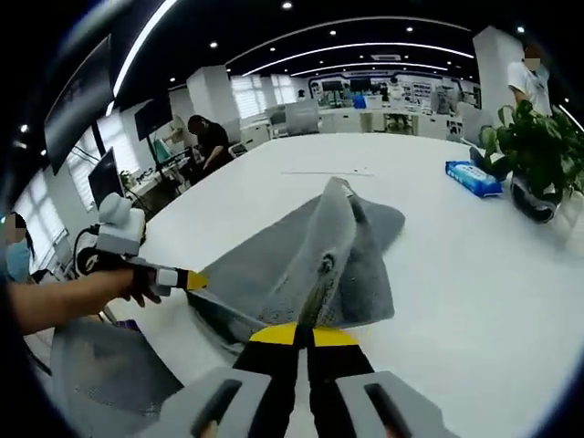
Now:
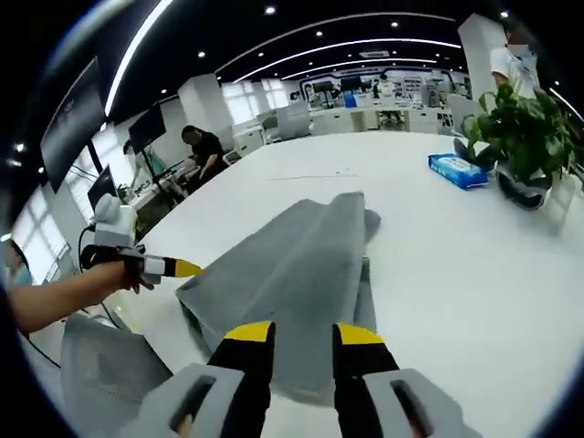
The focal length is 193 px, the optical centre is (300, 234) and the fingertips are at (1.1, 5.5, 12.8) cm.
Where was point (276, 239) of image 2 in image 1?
[292, 234]
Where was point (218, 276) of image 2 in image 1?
[228, 270]
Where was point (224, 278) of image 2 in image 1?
[235, 277]
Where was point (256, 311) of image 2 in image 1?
[271, 310]
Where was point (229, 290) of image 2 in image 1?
[240, 287]
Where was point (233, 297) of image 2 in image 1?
[245, 295]
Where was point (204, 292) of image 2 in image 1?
[212, 289]
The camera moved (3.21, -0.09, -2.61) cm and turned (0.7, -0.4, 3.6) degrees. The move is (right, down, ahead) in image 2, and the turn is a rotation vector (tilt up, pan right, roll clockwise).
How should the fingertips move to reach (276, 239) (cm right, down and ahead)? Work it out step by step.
In image 1: (292, 234)
Lens distortion: small
With the camera's turn undone = (292, 234) rotated by (-0.7, 0.4, -3.6) degrees = (293, 237)
Disparity in x = 293 - 276 = 17 px
Pixels from centre = 293 - 300 = -7 px
Depth = (focal length · move right - pixels from centre · move ahead) / disparity = (193 · 3.21 - (-7) · (-2.61)) / 17 = (619.53 - 18.27) / 17 = 601.26 / 17 = 35.4 cm
Right of the camera = (x - centre x) · depth / focal length = (276 - 300) · 35.4 / 193 = -4.4 cm
Down from the camera = (y - centre y) · depth / focal length = (239 - 234) · 35.4 / 193 = 0.9 cm
Offset = (right, down, depth) - fingertips = (-4.4, 0.9, 35.4) - (1.1, 5.5, 12.8) = (-5.5, -4.6, 22.6) cm
Between the fingers? no
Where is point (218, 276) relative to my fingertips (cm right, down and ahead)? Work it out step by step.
In image 1: (228, 270)
Lens distortion: too large to triangulate
Depth ≈ 30.2 cm
Right of the camera ≈ -13.9 cm
Down from the camera ≈ 7.1 cm
Offset = (right, down, depth) - fingertips = (-13.9, 7.1, 30.2) - (1.1, 5.5, 12.8) = (-15.0, 1.6, 17.4) cm
Between the fingers? no
